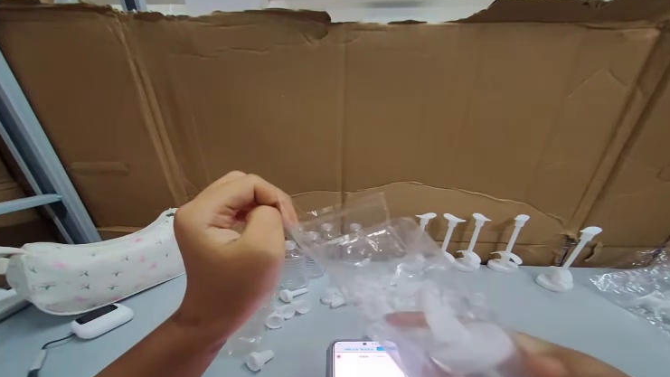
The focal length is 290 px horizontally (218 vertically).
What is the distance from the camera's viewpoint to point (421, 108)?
479mm

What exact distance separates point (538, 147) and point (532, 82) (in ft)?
0.38

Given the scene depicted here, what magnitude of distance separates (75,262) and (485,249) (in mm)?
626

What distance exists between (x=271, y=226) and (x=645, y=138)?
1.912 ft

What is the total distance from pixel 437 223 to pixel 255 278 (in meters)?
0.43

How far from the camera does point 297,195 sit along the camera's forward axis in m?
0.51

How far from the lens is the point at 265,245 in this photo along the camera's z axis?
134 mm

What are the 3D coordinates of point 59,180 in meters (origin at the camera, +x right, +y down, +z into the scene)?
(-0.448, -0.016, 0.471)

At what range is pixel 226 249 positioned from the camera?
129 mm

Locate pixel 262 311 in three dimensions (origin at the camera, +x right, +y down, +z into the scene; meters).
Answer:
(-0.095, 0.210, 0.334)

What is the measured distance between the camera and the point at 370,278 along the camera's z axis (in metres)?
0.41

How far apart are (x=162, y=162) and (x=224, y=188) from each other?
42.3cm

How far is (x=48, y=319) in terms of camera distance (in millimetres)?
318

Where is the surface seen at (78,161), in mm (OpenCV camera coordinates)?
(-427, -57, 494)

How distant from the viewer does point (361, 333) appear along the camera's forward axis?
301mm

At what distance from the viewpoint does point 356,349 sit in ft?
0.87

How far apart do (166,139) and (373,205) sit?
0.37 metres

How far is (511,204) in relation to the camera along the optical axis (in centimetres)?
50.6
